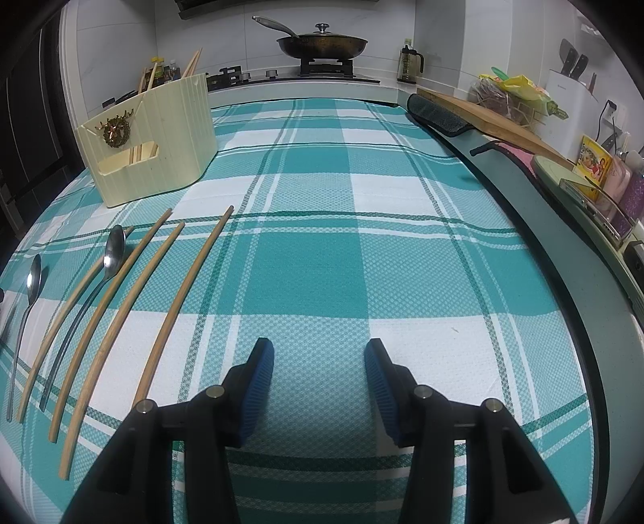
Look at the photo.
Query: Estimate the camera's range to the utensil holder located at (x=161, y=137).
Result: 7.2 inches
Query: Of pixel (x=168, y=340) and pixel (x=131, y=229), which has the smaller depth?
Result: Pixel (x=168, y=340)
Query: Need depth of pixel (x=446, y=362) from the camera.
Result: 4.5 inches
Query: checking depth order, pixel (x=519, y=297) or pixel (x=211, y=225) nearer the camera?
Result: Pixel (x=519, y=297)
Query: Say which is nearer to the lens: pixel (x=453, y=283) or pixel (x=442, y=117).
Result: Pixel (x=453, y=283)
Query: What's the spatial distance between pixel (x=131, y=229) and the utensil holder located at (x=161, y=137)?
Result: 3.9 inches
